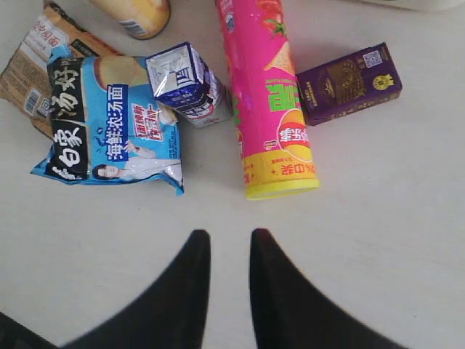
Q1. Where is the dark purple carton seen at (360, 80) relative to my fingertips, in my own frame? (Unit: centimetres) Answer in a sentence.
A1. Move the gripper 12.4 cm right, 2.3 cm up and 23.7 cm forward.

